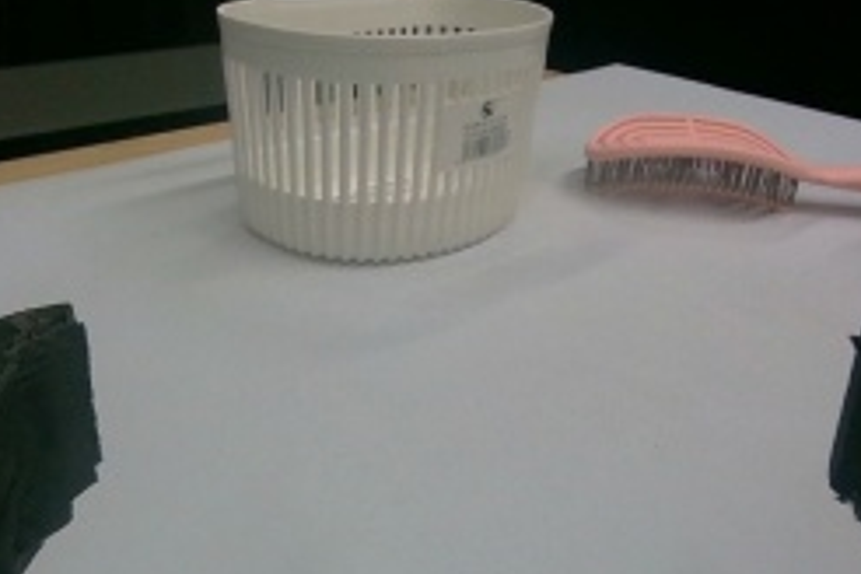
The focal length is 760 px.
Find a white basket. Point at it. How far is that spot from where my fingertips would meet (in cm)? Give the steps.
Where the fingertips would meet: at (453, 359), depth ~ 11.4 cm
White basket: at (383, 127), depth ~ 31.2 cm
Forward = object depth - fingertip depth = 31.2 - 11.4 = 19.8 cm
Right of the fingertips ~ -1.2 cm
Down from the fingertips ~ -8.2 cm
Distance = sqrt(forward**2 + right**2 + down**2) = sqrt(19.8**2 + (-1.2)**2 + (-8.2)**2) = 21.5 cm
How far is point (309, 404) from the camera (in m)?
0.257
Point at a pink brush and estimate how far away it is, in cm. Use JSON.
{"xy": [764, 166], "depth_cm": 41.3}
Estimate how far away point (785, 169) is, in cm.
41.1
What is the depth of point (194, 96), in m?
1.929
